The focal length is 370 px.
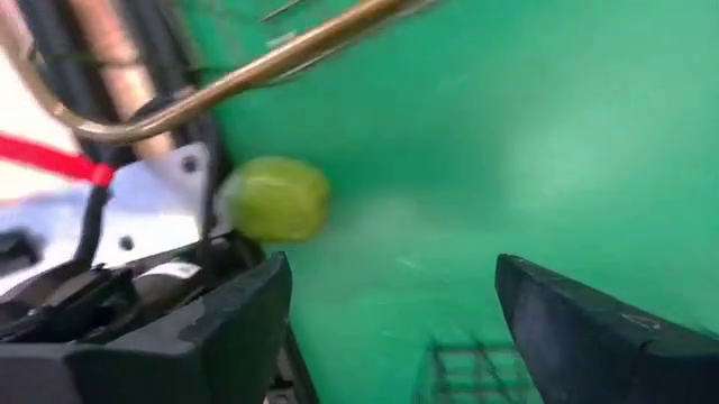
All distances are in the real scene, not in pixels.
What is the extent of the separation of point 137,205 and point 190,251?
0.134 feet

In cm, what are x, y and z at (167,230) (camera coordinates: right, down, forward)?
(-10.9, 1.4, 20.3)

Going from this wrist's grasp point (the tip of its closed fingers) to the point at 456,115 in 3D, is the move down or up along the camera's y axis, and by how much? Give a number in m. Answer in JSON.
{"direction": "up", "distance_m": 0.068}

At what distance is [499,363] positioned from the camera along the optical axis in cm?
22.9

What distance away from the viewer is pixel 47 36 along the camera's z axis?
20.3 centimetres

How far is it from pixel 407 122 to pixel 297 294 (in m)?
0.128

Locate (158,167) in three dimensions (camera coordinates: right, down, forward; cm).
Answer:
(-11.2, -2.1, 19.9)

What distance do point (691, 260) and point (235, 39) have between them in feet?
0.933

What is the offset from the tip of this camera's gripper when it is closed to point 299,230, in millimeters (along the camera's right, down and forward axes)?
(-43, -6, 81)

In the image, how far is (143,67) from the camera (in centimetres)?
20.6

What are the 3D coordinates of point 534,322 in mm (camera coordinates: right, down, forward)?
(41, 28, 87)

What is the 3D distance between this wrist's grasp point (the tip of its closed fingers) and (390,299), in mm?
125

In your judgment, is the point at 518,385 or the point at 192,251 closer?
the point at 192,251

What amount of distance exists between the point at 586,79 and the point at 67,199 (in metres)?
0.302

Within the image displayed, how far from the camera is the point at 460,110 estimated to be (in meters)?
0.198

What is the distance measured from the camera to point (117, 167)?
204 millimetres

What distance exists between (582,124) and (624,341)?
6.46 inches

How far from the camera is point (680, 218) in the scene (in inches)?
7.76

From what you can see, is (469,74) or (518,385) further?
(518,385)

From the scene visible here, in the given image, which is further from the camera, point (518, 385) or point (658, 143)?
point (518, 385)

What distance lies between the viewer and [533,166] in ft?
0.657

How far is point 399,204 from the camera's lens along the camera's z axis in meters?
0.214

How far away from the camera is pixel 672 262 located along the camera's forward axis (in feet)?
0.665

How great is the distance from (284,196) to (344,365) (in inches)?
5.08

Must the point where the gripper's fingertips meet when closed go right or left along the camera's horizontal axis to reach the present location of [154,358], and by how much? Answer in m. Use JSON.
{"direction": "left", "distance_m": 0.037}
